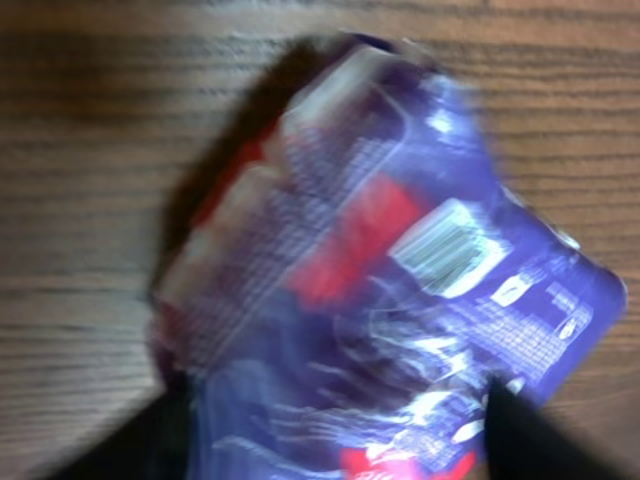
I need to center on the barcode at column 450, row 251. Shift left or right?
right
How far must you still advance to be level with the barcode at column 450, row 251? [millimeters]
19
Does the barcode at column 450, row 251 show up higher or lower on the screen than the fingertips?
higher
